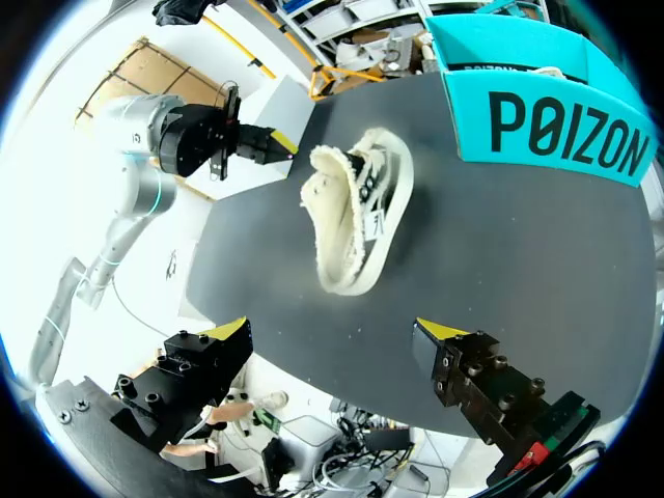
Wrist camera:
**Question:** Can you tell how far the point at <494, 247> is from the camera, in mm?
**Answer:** 217 millimetres.

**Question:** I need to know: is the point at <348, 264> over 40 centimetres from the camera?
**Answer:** No.

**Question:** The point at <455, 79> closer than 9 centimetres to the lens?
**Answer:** No.

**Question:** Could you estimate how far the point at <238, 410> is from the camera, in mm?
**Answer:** 959 millimetres.

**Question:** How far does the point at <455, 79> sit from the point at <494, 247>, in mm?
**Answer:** 200 millimetres.

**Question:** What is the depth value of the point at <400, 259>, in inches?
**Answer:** 11.1 inches.

